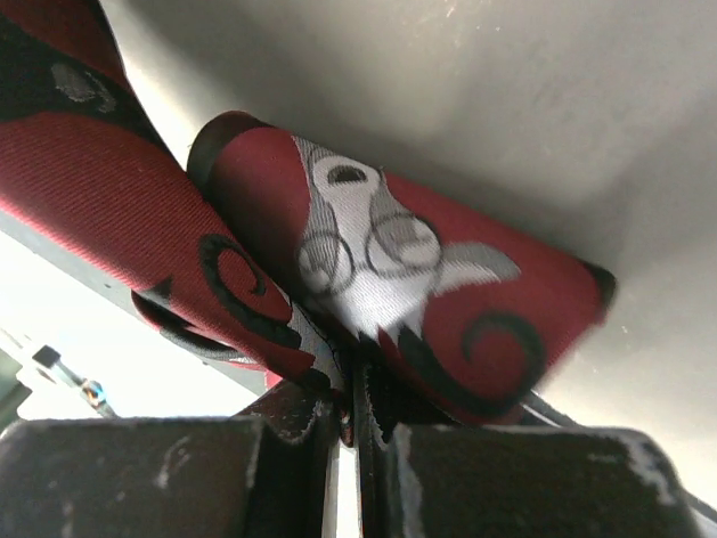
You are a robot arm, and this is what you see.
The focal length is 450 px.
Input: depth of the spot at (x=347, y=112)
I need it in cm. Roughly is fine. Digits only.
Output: 9
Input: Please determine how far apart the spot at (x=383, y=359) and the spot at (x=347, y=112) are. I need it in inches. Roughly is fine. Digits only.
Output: 2
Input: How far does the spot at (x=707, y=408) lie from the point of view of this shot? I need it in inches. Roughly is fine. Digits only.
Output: 4
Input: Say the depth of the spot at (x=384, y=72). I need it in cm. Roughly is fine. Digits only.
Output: 8
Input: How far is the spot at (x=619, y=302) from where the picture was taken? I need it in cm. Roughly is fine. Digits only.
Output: 9
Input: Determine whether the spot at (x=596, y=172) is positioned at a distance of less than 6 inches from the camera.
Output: yes
